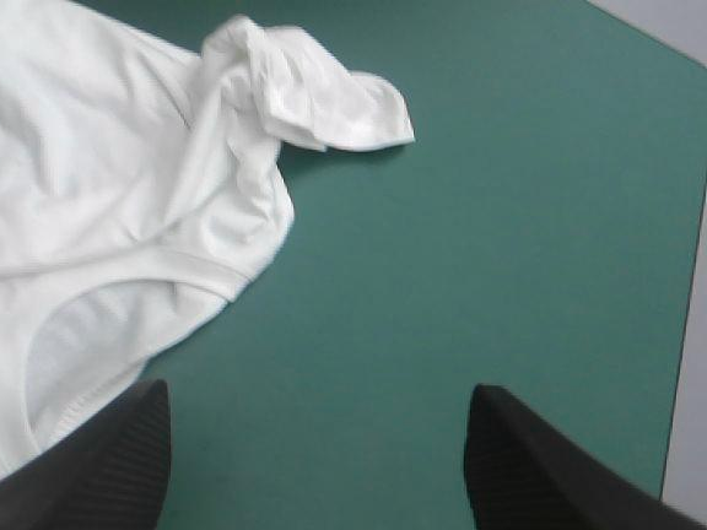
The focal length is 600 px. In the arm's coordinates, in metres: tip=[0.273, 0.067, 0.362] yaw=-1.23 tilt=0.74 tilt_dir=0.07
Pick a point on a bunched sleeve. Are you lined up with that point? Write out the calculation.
Bunched sleeve: at (303, 97)
Where the gripper would land if it went straight down: (203, 464)
Offset right in the picture ≈ 0.045 m
Offset up in the picture ≈ 0.234 m
Picture right, in the arm's axes = (cos(yaw), sin(yaw)) = (cos(-1.23), sin(-1.23)) = (0.334, -0.942)
Picture up, in the arm's axes = (-sin(yaw), cos(yaw)) = (0.942, 0.334)
Move = offset right × picture right + offset up × picture up = 0.045 × (0.334, -0.942) + 0.234 × (0.942, 0.334) = (0.235, 0.036) m
Goal = tip + move = (0.273, 0.067) + (0.235, 0.036) = (0.508, 0.103) m
Distance to move = √(0.235² + 0.036²) = 0.238 m
Lined up (within 0.02 m)? 0.238 ≥ 0.02, so no
